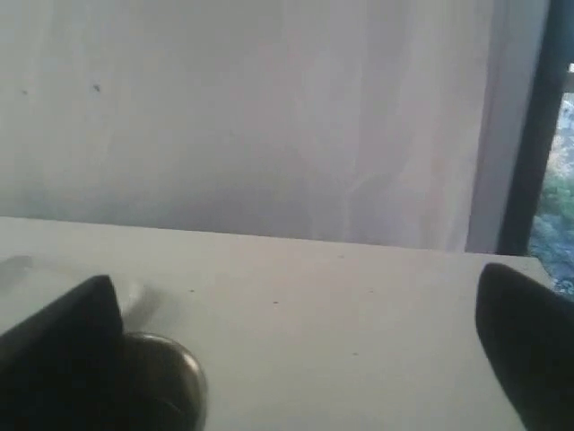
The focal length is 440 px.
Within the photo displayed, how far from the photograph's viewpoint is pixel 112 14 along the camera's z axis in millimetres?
505

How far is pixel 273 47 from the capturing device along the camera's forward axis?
50.1 cm

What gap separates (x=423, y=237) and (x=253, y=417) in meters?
0.350

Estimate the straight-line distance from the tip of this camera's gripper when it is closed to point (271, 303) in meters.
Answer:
0.320

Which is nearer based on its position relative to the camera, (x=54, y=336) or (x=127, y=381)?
(x=54, y=336)

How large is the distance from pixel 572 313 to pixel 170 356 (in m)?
0.171

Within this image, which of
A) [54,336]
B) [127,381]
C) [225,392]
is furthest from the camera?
[225,392]

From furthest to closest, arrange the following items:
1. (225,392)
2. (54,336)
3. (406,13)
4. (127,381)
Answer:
(406,13) → (225,392) → (127,381) → (54,336)

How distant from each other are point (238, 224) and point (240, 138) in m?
0.124

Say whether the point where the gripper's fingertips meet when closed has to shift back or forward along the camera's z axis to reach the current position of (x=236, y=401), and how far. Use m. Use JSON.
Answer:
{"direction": "forward", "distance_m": 0.213}

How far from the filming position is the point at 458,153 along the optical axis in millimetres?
535

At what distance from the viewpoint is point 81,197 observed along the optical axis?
62.0cm

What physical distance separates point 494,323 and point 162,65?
496mm

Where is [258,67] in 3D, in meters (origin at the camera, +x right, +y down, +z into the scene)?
(-0.031, -0.147, 0.513)

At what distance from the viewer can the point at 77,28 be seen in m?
0.519

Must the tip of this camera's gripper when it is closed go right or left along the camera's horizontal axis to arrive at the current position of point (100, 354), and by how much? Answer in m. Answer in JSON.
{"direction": "left", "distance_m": 0.047}

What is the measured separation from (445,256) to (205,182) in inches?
12.24

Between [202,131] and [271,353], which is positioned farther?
[202,131]

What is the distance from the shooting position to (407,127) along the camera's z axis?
522 mm

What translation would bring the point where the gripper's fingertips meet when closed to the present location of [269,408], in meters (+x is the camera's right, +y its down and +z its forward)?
(-0.014, 0.123, 0.208)

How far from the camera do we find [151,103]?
0.548m

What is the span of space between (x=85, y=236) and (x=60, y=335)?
0.490 m

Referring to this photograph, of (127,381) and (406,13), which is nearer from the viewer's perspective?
(127,381)

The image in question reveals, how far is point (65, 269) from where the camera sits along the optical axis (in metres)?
0.479

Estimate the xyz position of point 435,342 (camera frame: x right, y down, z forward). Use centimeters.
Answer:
(13.0, 12.8, 38.7)

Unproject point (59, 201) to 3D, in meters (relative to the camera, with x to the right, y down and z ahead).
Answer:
(-0.319, 0.009, 0.628)

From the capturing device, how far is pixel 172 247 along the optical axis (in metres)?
0.522
